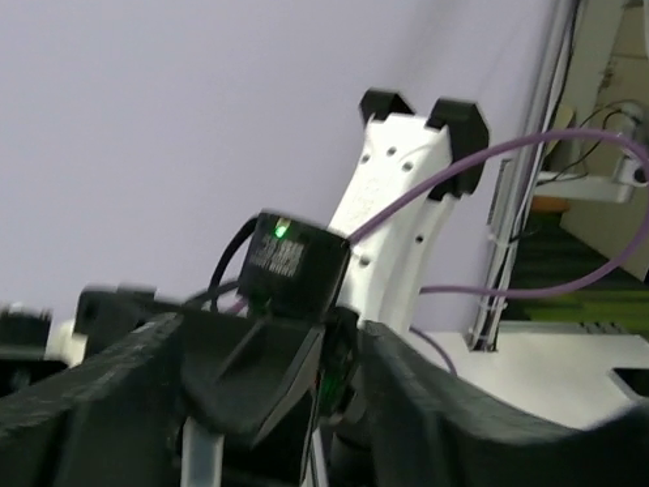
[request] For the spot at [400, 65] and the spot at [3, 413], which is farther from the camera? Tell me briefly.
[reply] Probably the spot at [400, 65].
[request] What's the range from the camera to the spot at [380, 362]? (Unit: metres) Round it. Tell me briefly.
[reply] Approximately 0.11 m.
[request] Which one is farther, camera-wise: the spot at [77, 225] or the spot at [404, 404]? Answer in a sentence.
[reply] It would be the spot at [77, 225].
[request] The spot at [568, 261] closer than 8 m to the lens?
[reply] yes
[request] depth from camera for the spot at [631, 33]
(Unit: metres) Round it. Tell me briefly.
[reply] About 3.46 m.
